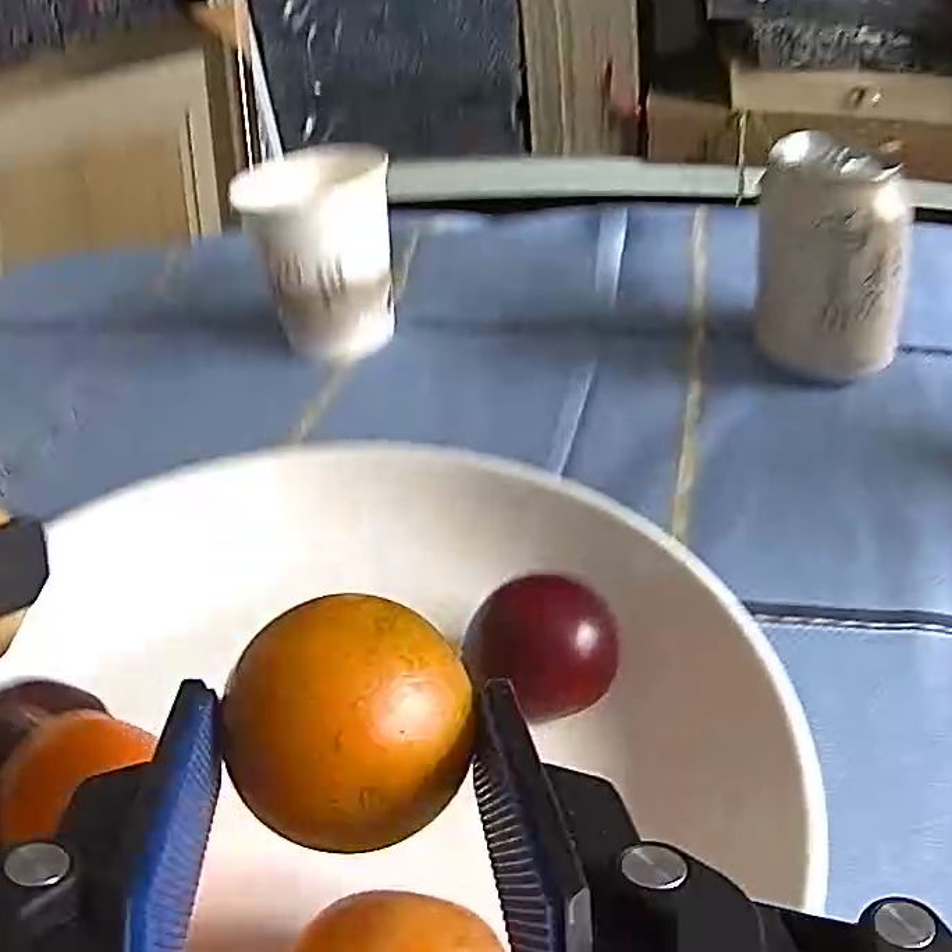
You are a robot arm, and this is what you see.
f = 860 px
- If you stood where the camera is, facing the same way, which way, right or left, would you turn your head to look straight at the paper cup?
- left
- Splitting the image down the middle and listing items per half, on which half's list, right or left, does the paper cup appear?
- left
